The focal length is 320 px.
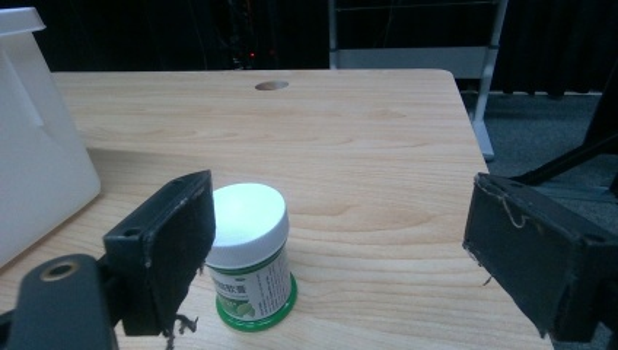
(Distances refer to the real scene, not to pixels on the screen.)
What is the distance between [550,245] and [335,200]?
0.511 feet

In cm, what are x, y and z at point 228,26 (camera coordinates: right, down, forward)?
(-48.9, -90.0, 192.3)

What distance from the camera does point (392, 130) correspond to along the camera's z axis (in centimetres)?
30.4

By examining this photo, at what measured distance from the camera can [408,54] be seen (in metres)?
1.537

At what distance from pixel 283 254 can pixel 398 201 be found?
105 mm

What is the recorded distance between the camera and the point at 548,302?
0.217 feet

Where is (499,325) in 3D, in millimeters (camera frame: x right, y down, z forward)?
(82, 65, 135)

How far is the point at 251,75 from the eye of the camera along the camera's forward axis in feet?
1.694

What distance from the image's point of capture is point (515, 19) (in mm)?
1782

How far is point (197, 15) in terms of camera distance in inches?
72.30

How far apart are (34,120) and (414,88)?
37.9cm

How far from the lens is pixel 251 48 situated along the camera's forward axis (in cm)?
198.5

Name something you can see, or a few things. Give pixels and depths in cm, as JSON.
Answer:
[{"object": "bottle", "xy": [249, 253], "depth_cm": 11.7}]

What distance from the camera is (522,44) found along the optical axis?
1833 mm

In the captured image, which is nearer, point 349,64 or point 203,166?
point 203,166

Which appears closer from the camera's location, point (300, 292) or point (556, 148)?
point (300, 292)

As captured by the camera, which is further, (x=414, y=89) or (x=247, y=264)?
(x=414, y=89)

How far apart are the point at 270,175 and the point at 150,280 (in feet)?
0.629
